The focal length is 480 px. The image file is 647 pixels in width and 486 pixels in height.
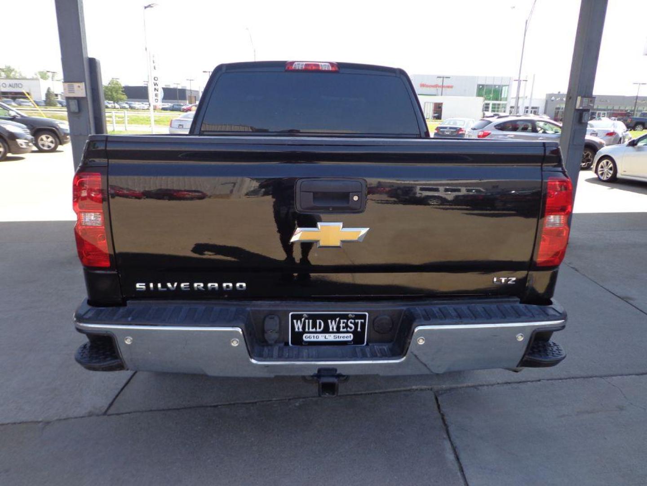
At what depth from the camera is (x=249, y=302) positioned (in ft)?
7.75

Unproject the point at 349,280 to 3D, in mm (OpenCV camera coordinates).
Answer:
(131, 187, 2373)

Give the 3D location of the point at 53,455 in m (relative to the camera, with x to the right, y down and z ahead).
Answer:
(-1.50, 1.18, 2.65)

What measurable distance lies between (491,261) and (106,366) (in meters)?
1.97

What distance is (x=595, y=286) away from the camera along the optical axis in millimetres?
5387

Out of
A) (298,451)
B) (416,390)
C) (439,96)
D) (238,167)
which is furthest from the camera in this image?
(439,96)

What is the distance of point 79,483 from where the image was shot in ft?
8.05

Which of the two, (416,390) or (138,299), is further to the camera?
(416,390)

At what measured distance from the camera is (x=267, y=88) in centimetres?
380

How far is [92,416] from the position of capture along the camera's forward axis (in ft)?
9.86

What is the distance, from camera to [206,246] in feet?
7.42

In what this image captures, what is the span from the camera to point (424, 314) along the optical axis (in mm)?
2342

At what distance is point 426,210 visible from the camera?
2287 mm

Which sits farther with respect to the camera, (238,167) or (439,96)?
(439,96)

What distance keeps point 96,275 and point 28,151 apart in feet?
48.7

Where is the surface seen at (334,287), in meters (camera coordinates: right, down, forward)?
(0.06, 0.22, 2.39)

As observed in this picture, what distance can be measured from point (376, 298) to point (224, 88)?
230 centimetres

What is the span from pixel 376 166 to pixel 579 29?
582 centimetres

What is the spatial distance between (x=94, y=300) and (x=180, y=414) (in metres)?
1.09

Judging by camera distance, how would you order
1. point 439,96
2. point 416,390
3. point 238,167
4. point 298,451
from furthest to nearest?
point 439,96
point 416,390
point 298,451
point 238,167

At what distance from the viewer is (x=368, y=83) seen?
391cm

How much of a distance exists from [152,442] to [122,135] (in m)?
1.75
